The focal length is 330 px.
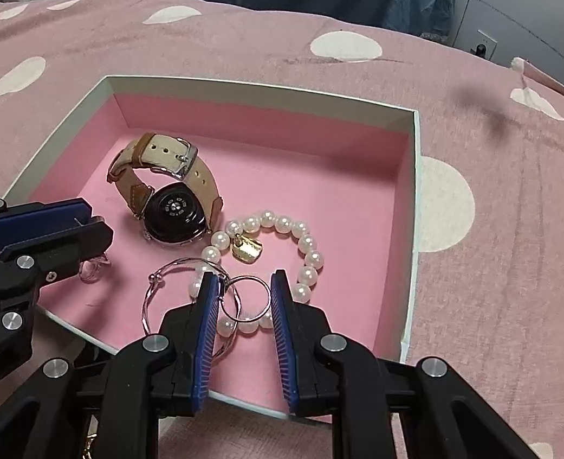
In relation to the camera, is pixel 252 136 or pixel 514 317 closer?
pixel 514 317

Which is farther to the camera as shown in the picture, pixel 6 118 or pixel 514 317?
pixel 6 118

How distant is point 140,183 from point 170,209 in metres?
0.023

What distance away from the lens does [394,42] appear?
0.283 metres

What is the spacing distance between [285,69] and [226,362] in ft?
0.727

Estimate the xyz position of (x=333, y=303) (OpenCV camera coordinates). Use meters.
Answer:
(0.024, 0.035, 0.153)

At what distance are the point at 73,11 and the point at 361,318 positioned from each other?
47.6cm

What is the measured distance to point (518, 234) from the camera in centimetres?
16.5

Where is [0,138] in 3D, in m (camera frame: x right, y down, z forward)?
(-0.240, -0.072, 0.201)

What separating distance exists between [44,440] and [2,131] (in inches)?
11.23

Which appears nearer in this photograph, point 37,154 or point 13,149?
point 37,154

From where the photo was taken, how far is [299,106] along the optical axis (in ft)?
0.564

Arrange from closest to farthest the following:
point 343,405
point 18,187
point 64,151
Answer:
point 343,405 → point 18,187 → point 64,151

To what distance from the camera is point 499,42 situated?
2.791 feet

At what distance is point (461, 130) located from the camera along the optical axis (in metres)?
0.210

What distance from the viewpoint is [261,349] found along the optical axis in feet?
0.466

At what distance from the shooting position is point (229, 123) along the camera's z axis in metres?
0.195

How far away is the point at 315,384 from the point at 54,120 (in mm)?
269

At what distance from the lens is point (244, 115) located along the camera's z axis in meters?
0.187

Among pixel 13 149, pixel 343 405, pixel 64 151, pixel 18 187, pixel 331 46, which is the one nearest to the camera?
pixel 343 405

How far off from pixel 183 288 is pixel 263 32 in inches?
10.20

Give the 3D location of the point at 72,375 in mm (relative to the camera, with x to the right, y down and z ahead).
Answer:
(-48, 37, 62)

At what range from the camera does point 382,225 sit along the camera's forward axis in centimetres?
17.4
